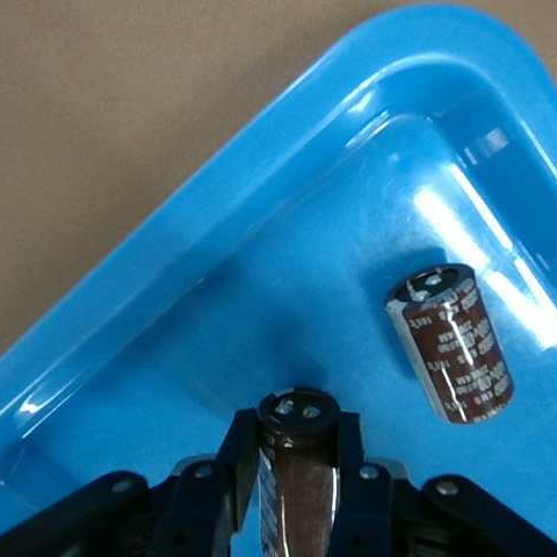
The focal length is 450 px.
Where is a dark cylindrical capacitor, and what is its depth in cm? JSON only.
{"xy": [435, 306], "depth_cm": 13.5}
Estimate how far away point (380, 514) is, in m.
0.094
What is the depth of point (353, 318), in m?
0.163
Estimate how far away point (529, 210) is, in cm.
13.6
